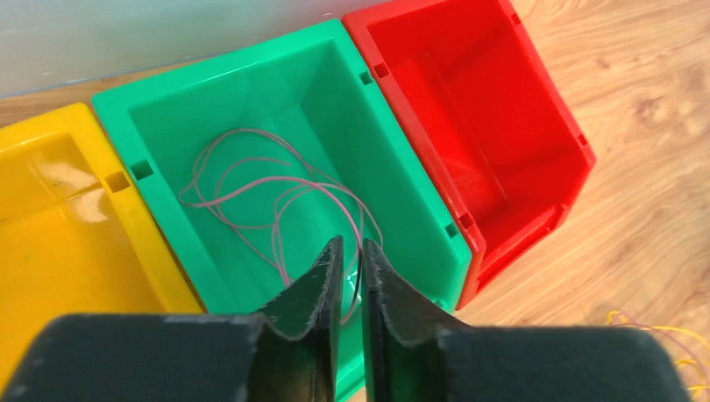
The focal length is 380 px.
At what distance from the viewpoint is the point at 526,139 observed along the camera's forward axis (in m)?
0.269

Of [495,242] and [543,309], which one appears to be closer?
[495,242]

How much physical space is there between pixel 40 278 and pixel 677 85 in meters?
0.608

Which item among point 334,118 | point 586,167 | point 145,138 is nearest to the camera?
point 145,138

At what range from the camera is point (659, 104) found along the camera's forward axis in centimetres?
41.2

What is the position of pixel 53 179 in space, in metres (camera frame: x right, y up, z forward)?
(-0.139, 0.010, 0.172)

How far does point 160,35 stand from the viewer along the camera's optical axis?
20.2cm

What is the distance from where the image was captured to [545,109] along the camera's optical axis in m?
0.247

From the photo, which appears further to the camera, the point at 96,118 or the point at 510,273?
the point at 510,273

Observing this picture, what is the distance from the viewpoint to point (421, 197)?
0.191 metres

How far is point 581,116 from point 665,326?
0.698ft

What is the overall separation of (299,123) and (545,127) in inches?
6.49

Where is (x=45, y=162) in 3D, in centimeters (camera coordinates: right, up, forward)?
(-12.9, 1.6, 15.6)

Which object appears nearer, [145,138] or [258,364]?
[258,364]

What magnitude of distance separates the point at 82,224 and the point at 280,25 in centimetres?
16.1

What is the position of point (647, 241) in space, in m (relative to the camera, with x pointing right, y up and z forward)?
(0.284, -0.040, 0.363)

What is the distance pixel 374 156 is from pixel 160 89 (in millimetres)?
106

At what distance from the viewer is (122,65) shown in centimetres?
21.2

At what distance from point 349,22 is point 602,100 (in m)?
0.313

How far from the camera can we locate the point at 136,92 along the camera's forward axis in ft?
0.503

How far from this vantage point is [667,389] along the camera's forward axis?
3.0 cm

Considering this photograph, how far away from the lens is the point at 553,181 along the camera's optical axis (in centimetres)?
26.7

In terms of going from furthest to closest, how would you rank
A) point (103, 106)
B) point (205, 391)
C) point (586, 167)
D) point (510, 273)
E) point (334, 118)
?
point (510, 273) > point (586, 167) > point (334, 118) > point (103, 106) > point (205, 391)
